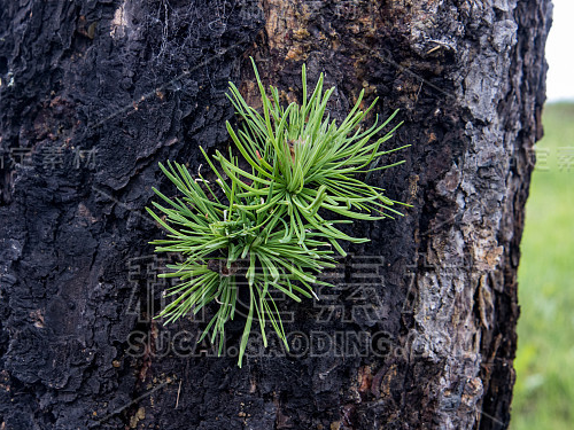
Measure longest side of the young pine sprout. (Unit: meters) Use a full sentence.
At full length, the young pine sprout measures close to 0.120 metres.
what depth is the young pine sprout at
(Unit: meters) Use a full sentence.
From the lens, the young pine sprout is about 0.313 metres away.
